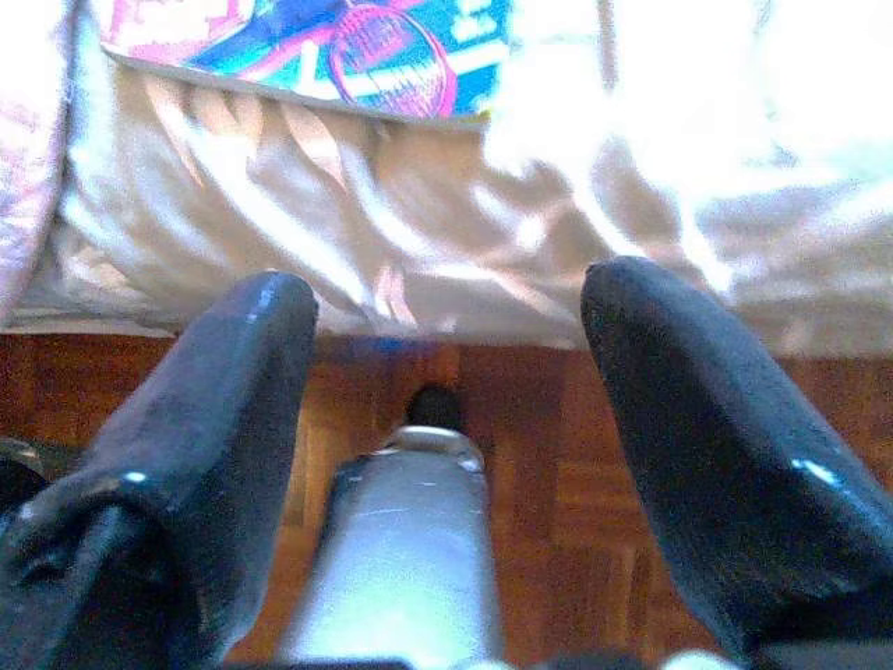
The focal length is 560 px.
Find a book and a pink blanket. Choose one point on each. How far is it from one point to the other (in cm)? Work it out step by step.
Book: pixel (392, 59), depth ≈ 22.7 cm
Pink blanket: pixel (35, 41), depth ≈ 23.0 cm
Difference in the image plane ≈ 14.7 cm
Depth difference = 23.0 - 22.7 = 0.3 cm
Straight-line distance = √(difference in the image plane² + depth difference²) = √(14.7² + 0.3²) = 14.7 cm
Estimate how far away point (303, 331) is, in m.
0.091
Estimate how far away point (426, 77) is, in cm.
22.6
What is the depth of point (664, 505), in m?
0.074
